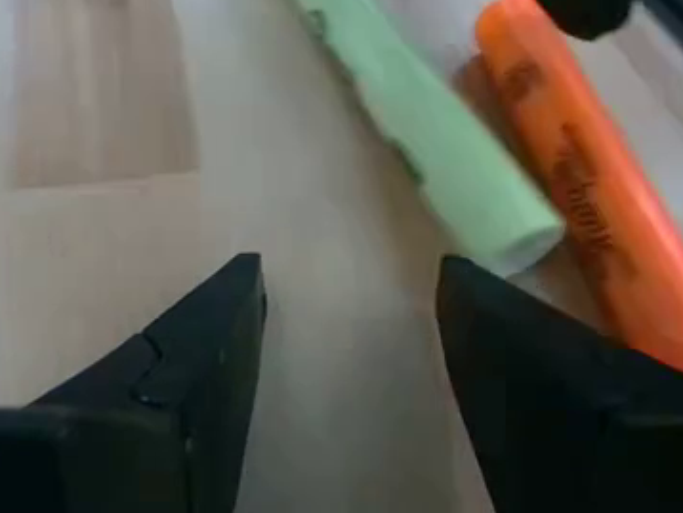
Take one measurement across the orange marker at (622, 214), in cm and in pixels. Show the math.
Physical size: about 1.8 cm
Opposite edges: (572, 245), (655, 195)
Apparent size = sqrt((655 - 572)^2 + (245 - 195)^2) = 97 px
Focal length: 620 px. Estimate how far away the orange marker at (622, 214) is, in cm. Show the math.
Depth = focal length * physical size / apparent size = 620 * 1.8 / 97 = 11.5 cm
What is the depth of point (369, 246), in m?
0.118
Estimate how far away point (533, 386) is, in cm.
7.2
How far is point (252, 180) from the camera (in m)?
0.124
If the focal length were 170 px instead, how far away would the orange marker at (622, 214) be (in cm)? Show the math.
Depth = focal length * physical size / apparent size = 170 * 1.8 / 97 = 3.2 cm
